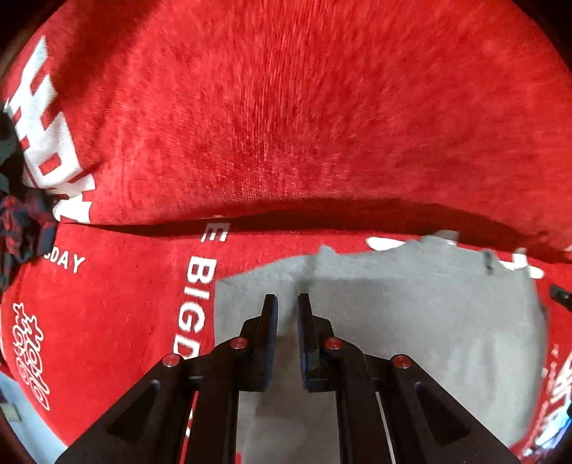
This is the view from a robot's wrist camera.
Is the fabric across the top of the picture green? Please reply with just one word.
No

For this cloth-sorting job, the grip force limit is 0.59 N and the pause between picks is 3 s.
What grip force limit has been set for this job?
The grip force limit is 0.59 N.

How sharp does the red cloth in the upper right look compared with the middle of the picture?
The red cloth in the upper right looks blurrier than the middle of the picture.

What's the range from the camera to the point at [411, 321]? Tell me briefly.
About 169mm.

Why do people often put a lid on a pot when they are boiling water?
A lid keeps the heat in, so the water boils faster.

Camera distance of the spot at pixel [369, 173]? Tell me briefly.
Depth: 132mm.

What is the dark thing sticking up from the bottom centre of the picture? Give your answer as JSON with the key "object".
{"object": "gripper fingers"}

